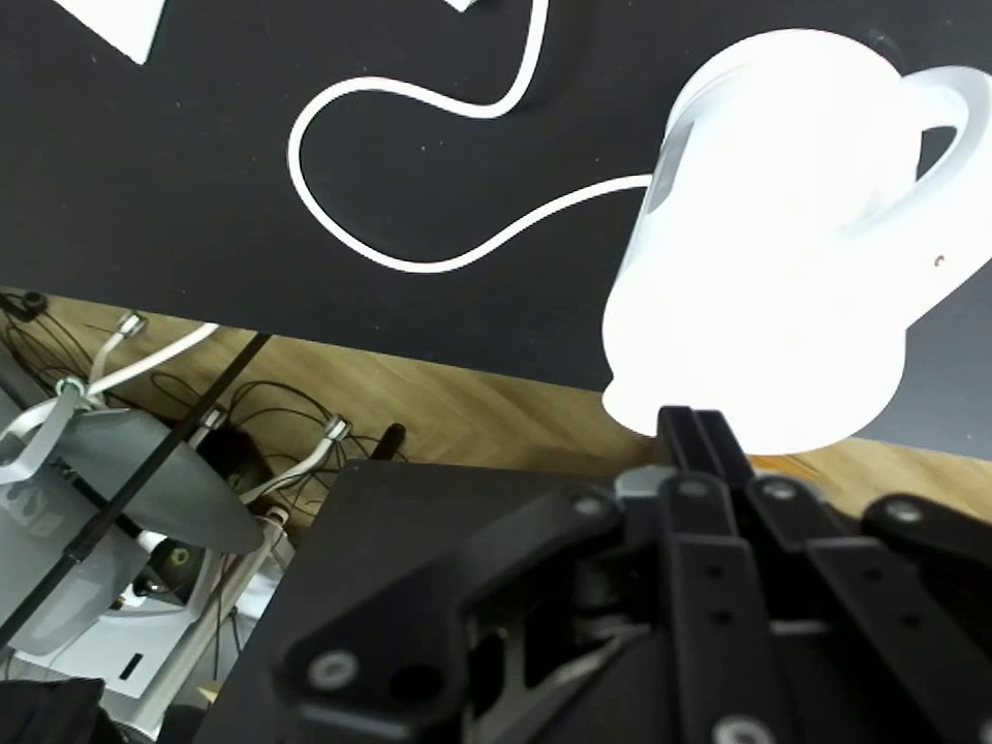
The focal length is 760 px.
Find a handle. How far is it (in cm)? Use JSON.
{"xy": [937, 234], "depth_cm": 25.5}
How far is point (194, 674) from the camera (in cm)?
245.9
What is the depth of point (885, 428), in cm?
56.3
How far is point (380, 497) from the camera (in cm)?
101.6
